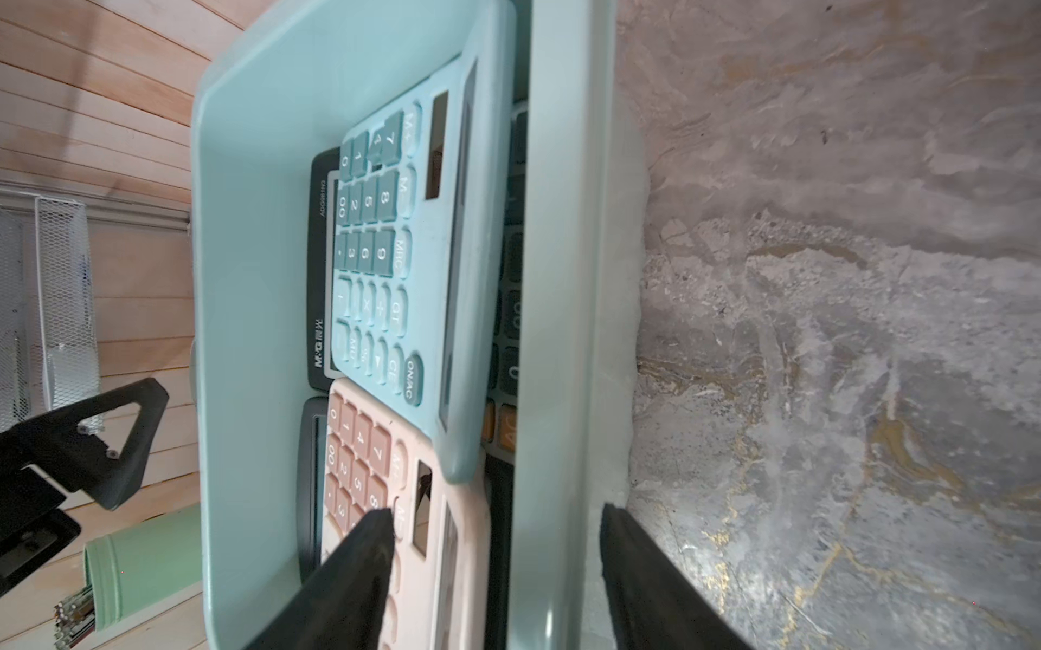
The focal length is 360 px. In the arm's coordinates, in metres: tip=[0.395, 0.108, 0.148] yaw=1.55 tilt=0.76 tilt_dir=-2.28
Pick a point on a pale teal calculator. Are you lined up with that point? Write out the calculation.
Pale teal calculator: at (421, 193)
Spot straight below the gripper: (645, 416)
Gap right in the image ≈ -0.052 m
Gap up in the image ≈ 0.096 m
Image right, in the arm's axes = (cos(yaw), sin(yaw)) = (cos(1.55), sin(1.55)) = (0.021, 1.000)
Image up, in the arm's axes = (-sin(yaw), cos(yaw)) = (-1.000, 0.021)
Move = gap right × image right + gap up × image up = -0.052 × (0.021, 1.000) + 0.096 × (-1.000, 0.021) = (-0.097, -0.050) m
New position = tip + move = (0.395, 0.108) + (-0.097, -0.050) = (0.298, 0.058) m
Length of the move = √((-0.097)² + (-0.050)²) = 0.109 m
Lined up (within 0.02 m)? 0.109 ≥ 0.02, so no
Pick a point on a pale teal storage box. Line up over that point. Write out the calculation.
Pale teal storage box: at (298, 79)
Spot straight below the gripper: (645, 416)
Gap right in the image ≈ -0.113 m
Gap up in the image ≈ 0.150 m
Image right, in the arm's axes = (cos(yaw), sin(yaw)) = (cos(1.55), sin(1.55)) = (0.021, 1.000)
Image up, in the arm's axes = (-sin(yaw), cos(yaw)) = (-1.000, 0.021)
Move = gap right × image right + gap up × image up = -0.113 × (0.021, 1.000) + 0.150 × (-1.000, 0.021) = (-0.152, -0.110) m
New position = tip + move = (0.395, 0.108) + (-0.152, -0.110) = (0.243, -0.002) m
Length of the move = √((-0.152)² + (-0.110)²) = 0.188 m
Lined up before moving (within 0.02 m)? 0.188 ≥ 0.02, so no
